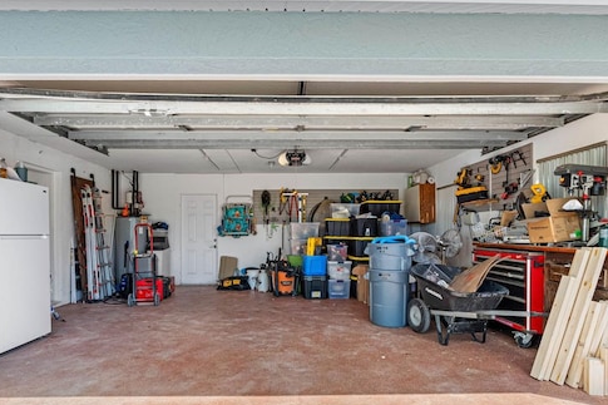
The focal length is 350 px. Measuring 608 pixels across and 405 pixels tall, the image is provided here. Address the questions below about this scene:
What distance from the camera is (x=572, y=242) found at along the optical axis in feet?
11.5

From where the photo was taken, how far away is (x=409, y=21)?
7.14 feet

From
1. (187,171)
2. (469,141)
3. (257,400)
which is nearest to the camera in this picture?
(257,400)

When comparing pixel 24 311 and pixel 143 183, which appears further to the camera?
pixel 143 183

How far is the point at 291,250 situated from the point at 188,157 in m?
3.00

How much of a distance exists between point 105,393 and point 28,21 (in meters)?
2.61

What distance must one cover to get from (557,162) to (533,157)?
393mm

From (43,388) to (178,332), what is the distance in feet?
5.38

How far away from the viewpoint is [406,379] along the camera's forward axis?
2.92m

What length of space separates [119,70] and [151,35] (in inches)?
13.2

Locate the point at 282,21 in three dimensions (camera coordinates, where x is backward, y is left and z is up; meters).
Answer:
(-2.12, 0.13, 1.05)

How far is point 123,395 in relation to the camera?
8.36 feet

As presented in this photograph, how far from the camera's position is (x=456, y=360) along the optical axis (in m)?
3.35

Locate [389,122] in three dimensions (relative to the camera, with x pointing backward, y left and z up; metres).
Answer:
(-4.26, -1.00, 0.93)

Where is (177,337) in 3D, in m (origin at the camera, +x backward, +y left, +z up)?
(-3.99, 1.52, -1.62)

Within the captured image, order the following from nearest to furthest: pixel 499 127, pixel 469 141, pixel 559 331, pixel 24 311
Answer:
pixel 559 331 < pixel 24 311 < pixel 499 127 < pixel 469 141

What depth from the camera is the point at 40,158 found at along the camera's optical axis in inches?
201

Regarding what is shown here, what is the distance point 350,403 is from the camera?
249 cm

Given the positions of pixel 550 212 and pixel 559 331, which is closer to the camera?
pixel 559 331

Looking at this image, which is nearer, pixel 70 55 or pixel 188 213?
pixel 70 55

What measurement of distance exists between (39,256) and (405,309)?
4.54 meters

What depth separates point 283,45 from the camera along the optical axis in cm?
213

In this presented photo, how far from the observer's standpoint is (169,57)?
6.90 feet
